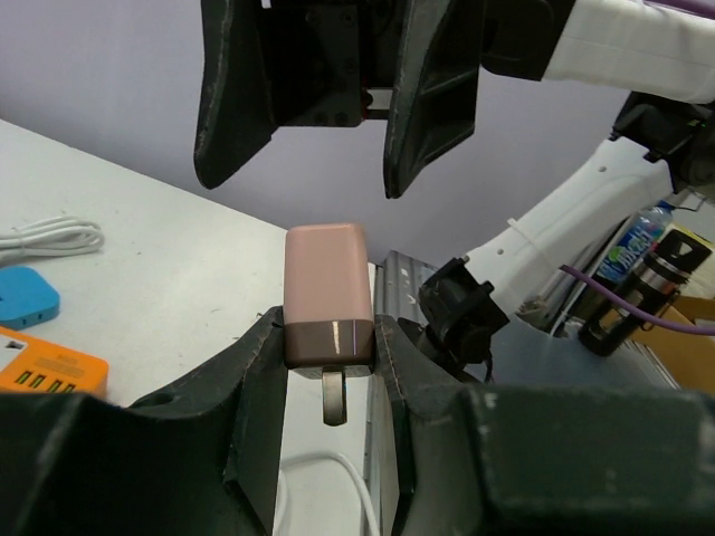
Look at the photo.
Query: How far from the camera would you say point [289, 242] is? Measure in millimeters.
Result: Roughly 138 mm from the viewpoint.
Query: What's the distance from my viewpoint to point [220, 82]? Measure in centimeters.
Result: About 15 cm.
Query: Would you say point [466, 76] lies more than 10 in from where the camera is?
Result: no
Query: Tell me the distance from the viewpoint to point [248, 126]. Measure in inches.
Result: 7 in or so.
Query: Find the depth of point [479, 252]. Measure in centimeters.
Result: Maybe 45 cm.
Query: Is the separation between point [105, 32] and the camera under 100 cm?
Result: yes
